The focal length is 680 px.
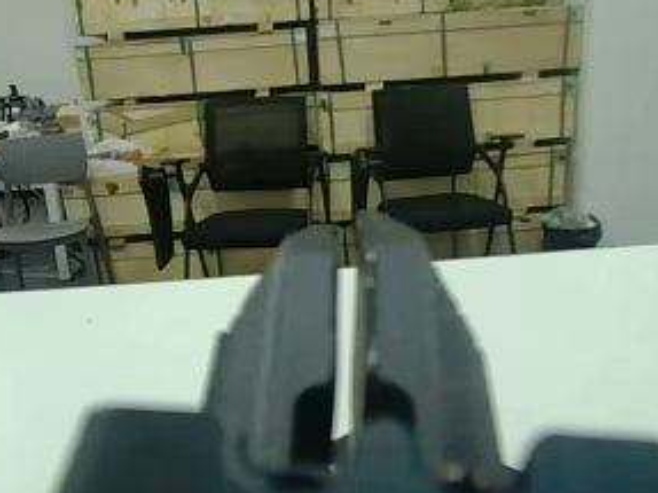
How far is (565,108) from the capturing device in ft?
9.160

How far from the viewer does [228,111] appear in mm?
2474

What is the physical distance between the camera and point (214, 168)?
2.495 m

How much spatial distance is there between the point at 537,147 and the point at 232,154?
125.9 cm

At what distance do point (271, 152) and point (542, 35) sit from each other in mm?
1183

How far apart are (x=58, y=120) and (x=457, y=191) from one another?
177.5cm

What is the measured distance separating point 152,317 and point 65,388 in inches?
5.54

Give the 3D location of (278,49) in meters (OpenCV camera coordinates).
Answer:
(-0.201, -0.783, 2.764)

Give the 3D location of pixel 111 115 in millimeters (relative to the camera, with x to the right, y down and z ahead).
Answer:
(-893, -533, 2826)

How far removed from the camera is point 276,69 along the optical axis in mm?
2781

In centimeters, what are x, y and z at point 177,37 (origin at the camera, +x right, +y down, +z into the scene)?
(-60.4, -82.9, 277.4)

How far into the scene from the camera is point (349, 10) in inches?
108.40

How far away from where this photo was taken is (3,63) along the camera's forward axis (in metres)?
4.055

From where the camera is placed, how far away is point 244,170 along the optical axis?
2.502 metres

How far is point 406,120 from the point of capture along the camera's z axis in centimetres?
254.5

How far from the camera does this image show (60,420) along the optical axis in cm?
42.3

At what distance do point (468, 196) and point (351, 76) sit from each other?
0.682 metres

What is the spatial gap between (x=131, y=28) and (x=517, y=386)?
269.3 centimetres
